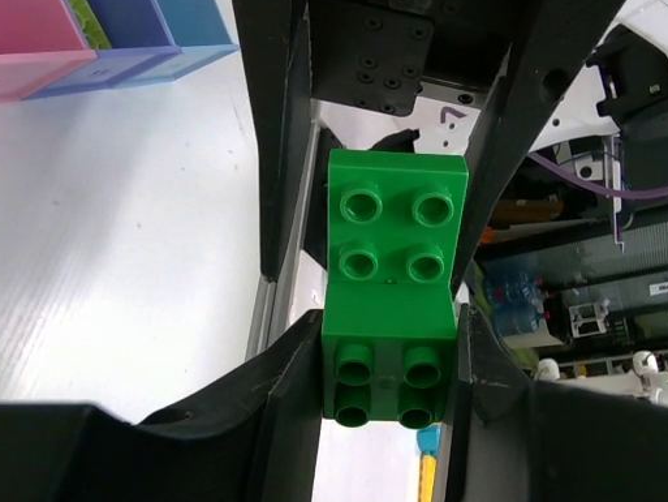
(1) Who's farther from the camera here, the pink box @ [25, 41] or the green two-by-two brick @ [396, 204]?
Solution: The pink box
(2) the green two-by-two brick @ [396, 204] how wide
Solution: 0.030 m
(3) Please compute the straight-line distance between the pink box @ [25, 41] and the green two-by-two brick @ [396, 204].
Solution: 0.300 m
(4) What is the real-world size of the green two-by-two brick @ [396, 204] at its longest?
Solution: 0.066 m
